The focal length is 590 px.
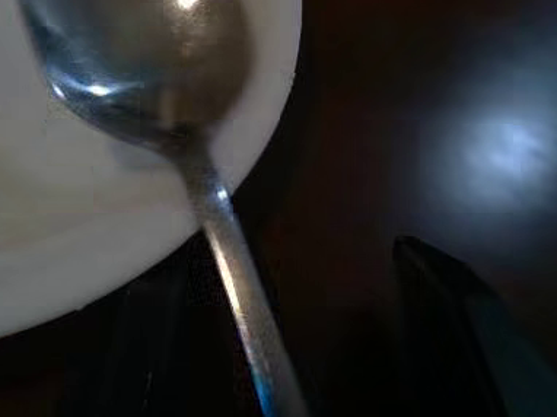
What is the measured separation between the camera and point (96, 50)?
119 millimetres

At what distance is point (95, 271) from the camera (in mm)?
98

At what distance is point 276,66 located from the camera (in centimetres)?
11.3

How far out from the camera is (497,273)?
13.0cm

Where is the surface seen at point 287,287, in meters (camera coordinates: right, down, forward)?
(0.002, 0.016, 0.121)

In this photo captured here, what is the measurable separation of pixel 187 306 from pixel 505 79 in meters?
0.11

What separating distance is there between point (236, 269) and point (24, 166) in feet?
0.17

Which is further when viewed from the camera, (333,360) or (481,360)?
(333,360)

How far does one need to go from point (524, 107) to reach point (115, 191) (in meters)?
0.10

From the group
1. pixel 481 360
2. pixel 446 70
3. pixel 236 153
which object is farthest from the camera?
pixel 446 70

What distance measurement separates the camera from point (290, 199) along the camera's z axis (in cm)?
12.9

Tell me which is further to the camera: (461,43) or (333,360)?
(461,43)

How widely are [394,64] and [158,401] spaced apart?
0.353ft

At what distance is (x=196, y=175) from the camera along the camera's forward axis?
0.354 feet

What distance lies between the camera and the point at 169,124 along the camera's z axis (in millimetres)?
115

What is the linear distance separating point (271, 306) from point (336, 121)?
2.44 inches

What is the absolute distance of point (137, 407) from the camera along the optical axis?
72mm

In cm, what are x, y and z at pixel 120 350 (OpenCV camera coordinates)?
(-2.1, 1.9, 7.7)

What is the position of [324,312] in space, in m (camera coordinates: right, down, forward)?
(0.009, 0.021, 0.120)

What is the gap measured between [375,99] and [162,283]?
8.1 centimetres

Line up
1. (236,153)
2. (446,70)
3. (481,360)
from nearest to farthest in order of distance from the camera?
(481,360)
(236,153)
(446,70)

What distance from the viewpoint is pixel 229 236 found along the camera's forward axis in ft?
0.32

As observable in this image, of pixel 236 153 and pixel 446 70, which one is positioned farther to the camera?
pixel 446 70
